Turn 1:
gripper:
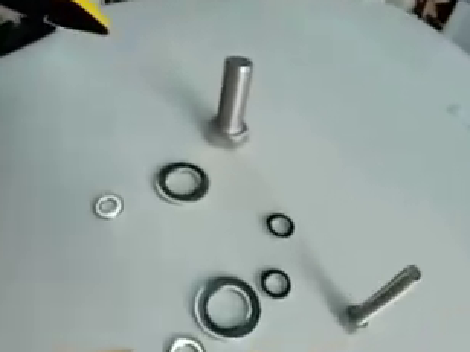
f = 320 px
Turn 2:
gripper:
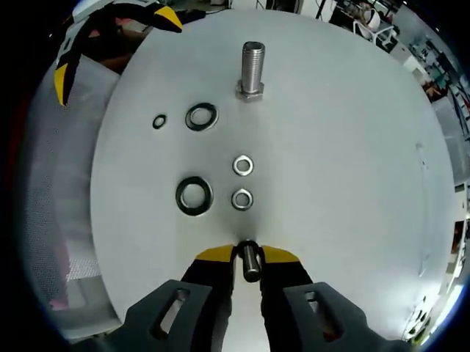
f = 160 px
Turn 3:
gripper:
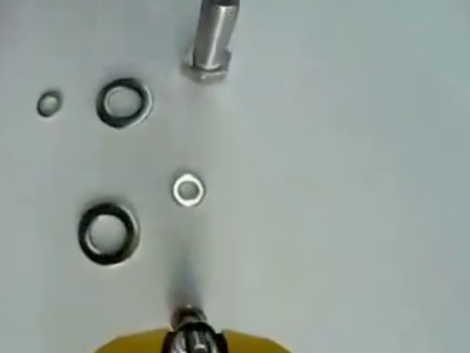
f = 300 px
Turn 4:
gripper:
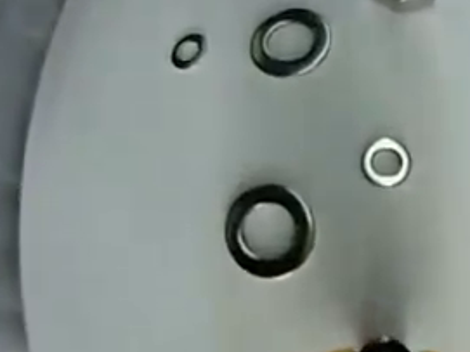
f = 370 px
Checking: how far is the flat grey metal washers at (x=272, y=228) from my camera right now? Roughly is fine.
138 mm
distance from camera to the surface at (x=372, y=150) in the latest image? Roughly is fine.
130 mm
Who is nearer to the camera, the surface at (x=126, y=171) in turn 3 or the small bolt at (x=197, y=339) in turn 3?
the small bolt at (x=197, y=339) in turn 3
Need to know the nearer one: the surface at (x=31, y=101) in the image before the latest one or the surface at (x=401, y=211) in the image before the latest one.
the surface at (x=31, y=101) in the image before the latest one
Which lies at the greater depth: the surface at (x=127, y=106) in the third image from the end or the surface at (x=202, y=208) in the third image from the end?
the surface at (x=127, y=106) in the third image from the end
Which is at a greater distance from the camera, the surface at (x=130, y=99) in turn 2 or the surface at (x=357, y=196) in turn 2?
the surface at (x=130, y=99) in turn 2
